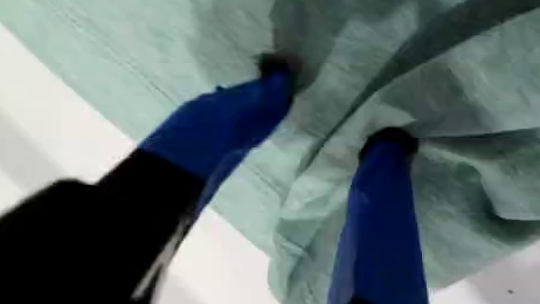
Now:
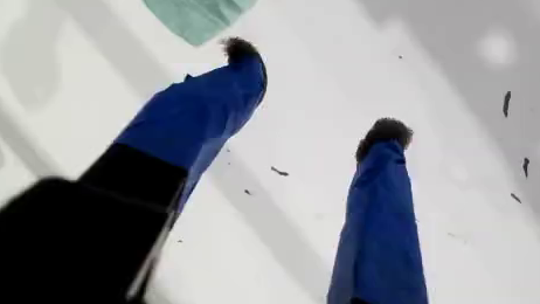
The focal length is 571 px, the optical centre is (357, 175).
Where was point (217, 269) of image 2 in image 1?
out of view
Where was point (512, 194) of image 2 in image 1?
out of view
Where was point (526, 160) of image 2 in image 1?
out of view
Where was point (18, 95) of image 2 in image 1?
out of view
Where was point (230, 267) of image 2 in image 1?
out of view
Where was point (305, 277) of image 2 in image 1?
out of view
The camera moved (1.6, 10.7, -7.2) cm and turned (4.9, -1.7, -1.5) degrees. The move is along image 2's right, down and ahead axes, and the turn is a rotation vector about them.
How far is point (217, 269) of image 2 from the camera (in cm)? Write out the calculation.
In image 1: out of view, so can't triangulate
Depth by eye: about 33.9 cm
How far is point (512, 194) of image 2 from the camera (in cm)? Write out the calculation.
In image 1: out of view, so can't triangulate
Depth by eye: about 22.7 cm
